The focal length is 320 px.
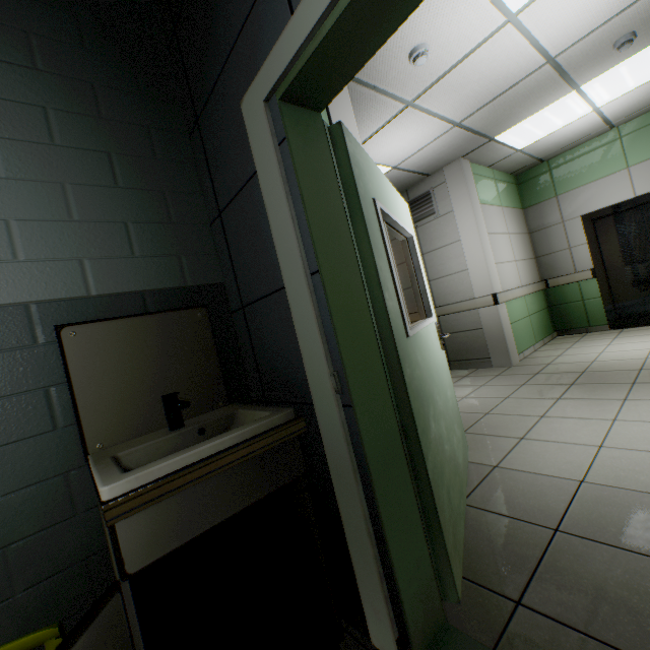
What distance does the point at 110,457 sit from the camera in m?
1.11

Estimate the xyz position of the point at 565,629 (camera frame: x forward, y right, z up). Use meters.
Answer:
(1.15, 0.85, -1.08)

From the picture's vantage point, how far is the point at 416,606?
1172 millimetres

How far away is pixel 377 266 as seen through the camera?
133cm

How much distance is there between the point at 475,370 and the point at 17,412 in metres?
5.46

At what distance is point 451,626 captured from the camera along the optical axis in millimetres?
1233

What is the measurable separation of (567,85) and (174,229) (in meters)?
4.71

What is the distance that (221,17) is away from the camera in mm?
1323

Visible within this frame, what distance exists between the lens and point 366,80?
289cm

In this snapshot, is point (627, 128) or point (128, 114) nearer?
point (128, 114)

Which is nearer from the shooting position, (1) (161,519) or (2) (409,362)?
(1) (161,519)

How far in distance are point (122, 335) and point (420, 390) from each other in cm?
136

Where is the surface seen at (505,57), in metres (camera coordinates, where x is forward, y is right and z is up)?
(3.02, 1.68, 2.49)

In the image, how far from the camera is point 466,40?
2.71 metres

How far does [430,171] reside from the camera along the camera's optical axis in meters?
5.21

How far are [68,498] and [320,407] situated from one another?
3.32 ft

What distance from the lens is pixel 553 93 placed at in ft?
12.6

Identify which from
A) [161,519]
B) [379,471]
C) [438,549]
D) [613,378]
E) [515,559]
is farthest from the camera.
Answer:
[613,378]

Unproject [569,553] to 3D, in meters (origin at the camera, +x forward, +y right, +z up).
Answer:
(1.46, 1.10, -1.02)

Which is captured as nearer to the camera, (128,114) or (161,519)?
(161,519)

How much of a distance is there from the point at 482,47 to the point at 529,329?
437 centimetres

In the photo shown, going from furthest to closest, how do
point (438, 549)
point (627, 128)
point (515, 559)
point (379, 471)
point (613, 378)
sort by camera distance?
point (627, 128) > point (613, 378) > point (515, 559) > point (438, 549) > point (379, 471)

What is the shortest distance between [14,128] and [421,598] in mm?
2412
